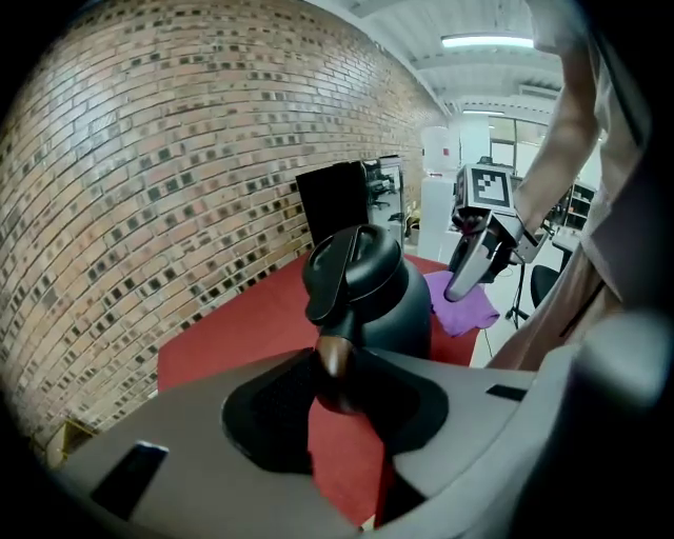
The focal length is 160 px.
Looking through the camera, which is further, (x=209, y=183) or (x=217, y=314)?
(x=209, y=183)

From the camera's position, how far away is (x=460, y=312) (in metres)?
0.17

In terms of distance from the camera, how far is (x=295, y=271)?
1.788ft

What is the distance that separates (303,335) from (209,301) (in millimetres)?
581

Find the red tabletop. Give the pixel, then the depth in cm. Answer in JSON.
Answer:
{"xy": [243, 326], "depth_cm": 36.6}

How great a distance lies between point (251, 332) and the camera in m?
0.35

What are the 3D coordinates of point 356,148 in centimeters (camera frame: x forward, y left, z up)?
(101.7, -18.5, 84.9)

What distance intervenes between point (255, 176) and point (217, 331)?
638 millimetres

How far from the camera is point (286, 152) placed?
0.69 m

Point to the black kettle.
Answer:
[400,306]

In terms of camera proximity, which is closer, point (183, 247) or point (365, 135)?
point (183, 247)

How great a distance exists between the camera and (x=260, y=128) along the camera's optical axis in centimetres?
55.6

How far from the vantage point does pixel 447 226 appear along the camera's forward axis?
1255 millimetres

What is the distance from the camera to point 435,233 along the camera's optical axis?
135.4 centimetres

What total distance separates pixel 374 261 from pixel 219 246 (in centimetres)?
71.1

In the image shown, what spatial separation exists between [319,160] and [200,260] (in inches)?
32.06

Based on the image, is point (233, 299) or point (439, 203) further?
point (439, 203)

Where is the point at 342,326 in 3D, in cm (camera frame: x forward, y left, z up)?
(10.0, -0.7, -4.2)

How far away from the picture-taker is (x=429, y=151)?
1077 mm
